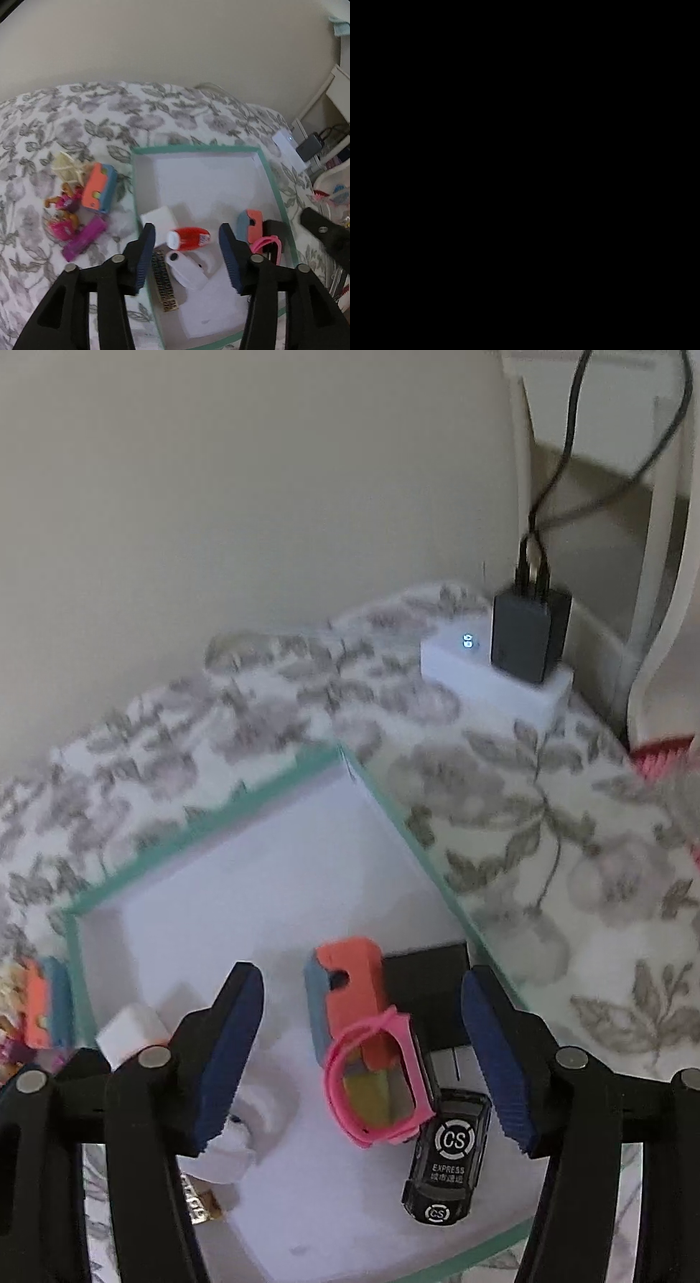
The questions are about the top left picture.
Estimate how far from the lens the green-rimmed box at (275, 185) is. 251 millimetres.
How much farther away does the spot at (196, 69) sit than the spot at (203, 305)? 212 millimetres.
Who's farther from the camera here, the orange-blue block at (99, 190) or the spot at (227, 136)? The spot at (227, 136).
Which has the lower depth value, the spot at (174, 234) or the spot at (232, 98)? The spot at (174, 234).
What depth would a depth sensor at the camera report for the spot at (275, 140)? 350 millimetres.
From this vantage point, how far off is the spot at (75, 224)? 184 millimetres.
